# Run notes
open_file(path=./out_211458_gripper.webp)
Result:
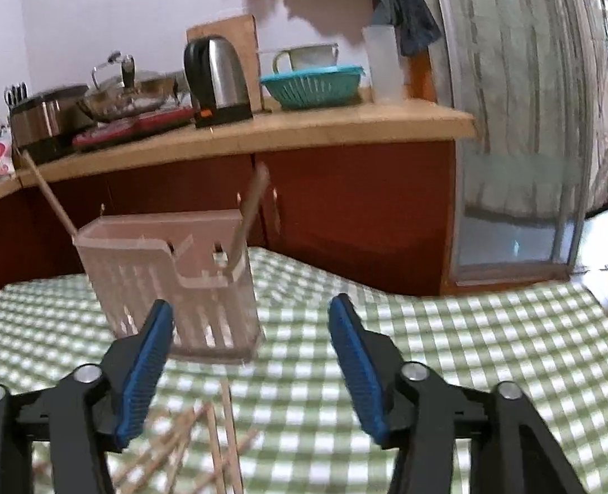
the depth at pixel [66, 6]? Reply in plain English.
Its depth is about 96.6 cm.
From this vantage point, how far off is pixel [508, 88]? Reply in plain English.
Approximately 114.7 cm.
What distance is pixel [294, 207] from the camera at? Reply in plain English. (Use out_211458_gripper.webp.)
It's about 65.3 cm away.
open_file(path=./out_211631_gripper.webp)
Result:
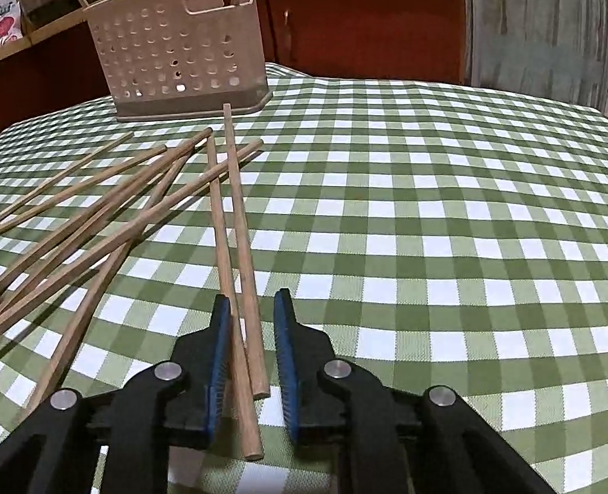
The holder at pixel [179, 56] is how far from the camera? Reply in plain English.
Estimated at 27.1 cm.
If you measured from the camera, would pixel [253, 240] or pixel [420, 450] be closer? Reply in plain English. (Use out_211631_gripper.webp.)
That would be pixel [420, 450].
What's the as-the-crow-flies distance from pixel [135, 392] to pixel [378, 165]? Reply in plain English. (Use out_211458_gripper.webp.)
My estimate is 57.6 cm.
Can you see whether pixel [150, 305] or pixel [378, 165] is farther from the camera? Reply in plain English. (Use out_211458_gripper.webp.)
Looks like pixel [378, 165].
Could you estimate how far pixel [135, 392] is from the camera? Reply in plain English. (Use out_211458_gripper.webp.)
7.6 cm from the camera.
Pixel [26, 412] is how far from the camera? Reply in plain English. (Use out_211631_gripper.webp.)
Roughly 9.7 cm.
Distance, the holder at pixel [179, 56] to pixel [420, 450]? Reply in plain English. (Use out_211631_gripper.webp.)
Best guess: 33.5 cm.
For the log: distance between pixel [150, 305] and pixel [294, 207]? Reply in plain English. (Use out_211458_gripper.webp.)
Looks like 38.9 cm.
